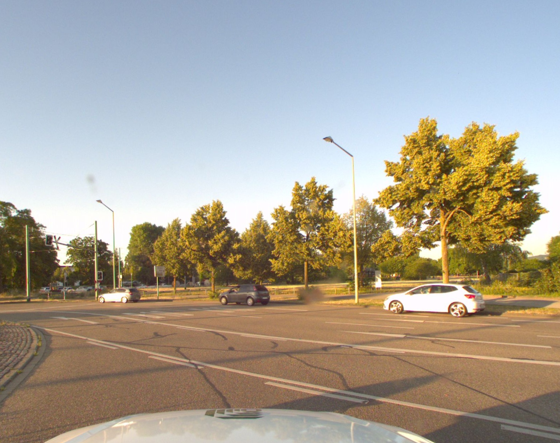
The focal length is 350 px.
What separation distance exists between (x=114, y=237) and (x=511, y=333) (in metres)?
35.1

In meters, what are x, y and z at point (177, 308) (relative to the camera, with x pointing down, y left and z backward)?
(5.26, 6.41, -20.26)

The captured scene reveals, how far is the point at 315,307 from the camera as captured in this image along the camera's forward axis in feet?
68.6

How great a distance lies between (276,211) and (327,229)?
3901 mm

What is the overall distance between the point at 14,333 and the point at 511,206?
20585mm

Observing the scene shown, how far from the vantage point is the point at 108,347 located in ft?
24.1

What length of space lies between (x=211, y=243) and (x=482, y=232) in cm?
2038

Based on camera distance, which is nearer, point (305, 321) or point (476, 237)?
point (305, 321)

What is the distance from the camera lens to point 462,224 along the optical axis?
19.2 meters

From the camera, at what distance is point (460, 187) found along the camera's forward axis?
18.1 meters

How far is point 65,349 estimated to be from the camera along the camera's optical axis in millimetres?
7110

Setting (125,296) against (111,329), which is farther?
(125,296)

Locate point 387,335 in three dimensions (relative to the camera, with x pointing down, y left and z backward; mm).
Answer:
(3177, -2960, -9967)

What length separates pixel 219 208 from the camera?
33.5 meters

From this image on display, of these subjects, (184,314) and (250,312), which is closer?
(184,314)

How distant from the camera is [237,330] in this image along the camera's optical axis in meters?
10.7

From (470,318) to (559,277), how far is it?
18364 mm

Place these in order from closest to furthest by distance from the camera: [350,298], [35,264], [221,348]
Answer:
[221,348]
[350,298]
[35,264]

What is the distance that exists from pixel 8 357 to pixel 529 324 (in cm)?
1559

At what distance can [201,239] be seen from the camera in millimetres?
31820

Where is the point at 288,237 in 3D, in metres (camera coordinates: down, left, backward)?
(1.24, -0.49, -25.92)

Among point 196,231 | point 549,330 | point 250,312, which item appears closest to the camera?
point 549,330

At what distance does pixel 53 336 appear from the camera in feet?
29.3
